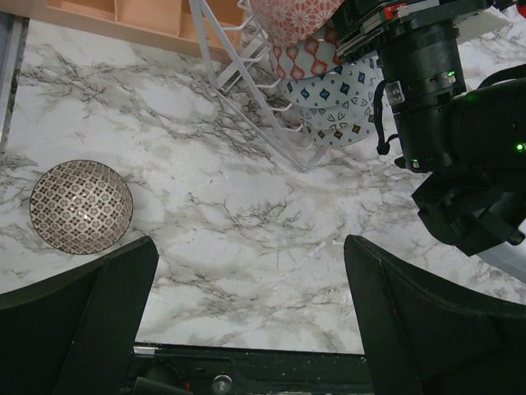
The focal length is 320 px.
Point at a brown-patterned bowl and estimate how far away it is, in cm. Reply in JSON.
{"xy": [80, 202], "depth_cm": 42.5}
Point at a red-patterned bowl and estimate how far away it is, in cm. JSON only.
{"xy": [289, 20], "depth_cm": 26.1}
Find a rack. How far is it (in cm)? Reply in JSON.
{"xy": [302, 151], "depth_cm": 51.2}
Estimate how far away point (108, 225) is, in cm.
41.2
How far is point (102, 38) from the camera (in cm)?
45.2
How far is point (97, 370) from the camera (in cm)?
9.6
